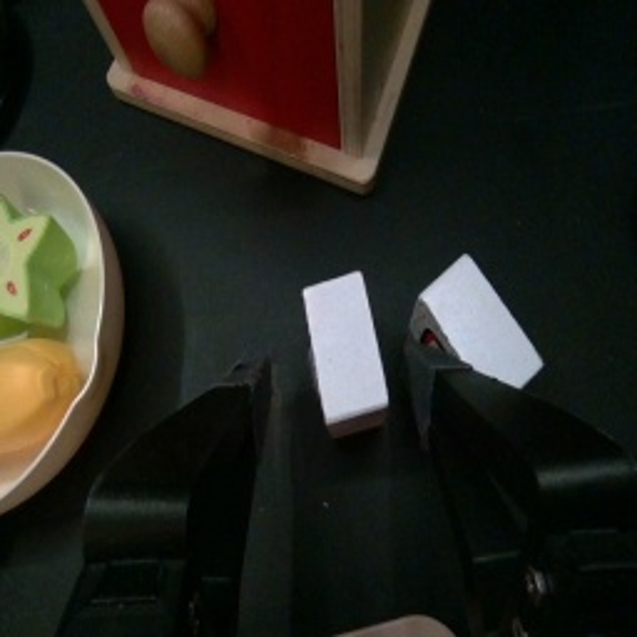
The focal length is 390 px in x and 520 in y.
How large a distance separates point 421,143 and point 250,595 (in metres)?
0.172

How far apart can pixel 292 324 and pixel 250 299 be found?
2.3 centimetres

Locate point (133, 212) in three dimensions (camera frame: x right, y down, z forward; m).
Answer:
(-0.098, -0.042, 0.206)

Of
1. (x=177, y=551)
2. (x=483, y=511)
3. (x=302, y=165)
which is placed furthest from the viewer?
(x=302, y=165)

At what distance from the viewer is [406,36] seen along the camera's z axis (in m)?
0.199

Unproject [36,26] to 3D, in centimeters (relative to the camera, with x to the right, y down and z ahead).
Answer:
(-18.3, -14.3, 25.2)

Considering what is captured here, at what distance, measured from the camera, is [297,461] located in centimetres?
16.4

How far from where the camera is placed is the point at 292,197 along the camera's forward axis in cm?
19.6

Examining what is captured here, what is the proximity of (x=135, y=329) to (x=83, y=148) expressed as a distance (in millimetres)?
96

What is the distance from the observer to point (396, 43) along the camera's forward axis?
19.2 centimetres

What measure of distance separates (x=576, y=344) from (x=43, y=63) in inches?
12.52

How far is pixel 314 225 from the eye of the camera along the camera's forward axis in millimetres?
190

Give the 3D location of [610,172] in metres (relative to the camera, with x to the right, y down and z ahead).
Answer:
(0.135, -0.051, 0.178)

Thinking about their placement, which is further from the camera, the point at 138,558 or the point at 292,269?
the point at 292,269

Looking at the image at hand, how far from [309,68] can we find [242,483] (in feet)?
0.404

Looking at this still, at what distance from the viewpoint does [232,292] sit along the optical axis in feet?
0.613

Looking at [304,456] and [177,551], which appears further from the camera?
[304,456]

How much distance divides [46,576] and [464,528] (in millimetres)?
171

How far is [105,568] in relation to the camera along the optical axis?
71mm

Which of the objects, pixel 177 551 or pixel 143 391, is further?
pixel 143 391

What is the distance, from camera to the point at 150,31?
149mm

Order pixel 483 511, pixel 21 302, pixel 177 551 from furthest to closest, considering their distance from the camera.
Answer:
1. pixel 21 302
2. pixel 483 511
3. pixel 177 551

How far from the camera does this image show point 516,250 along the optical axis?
17.4 cm
